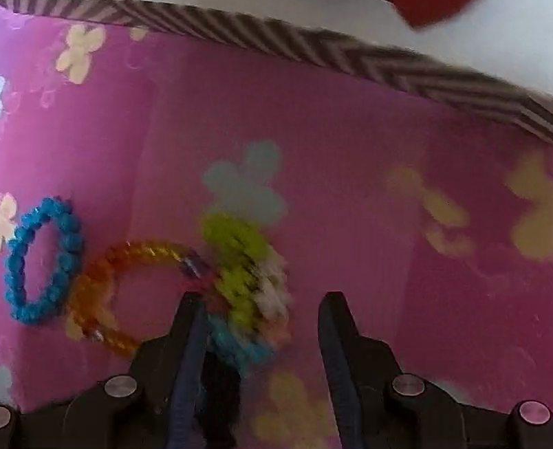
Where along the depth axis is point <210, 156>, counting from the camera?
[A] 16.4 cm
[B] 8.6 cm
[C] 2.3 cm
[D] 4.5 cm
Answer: [A]
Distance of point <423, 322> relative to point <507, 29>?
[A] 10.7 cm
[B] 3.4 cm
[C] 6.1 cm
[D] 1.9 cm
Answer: [A]
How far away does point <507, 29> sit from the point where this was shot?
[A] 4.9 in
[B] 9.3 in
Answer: [A]
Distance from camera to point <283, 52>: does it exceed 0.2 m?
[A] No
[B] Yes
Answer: [A]
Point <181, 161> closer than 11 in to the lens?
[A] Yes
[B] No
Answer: [A]
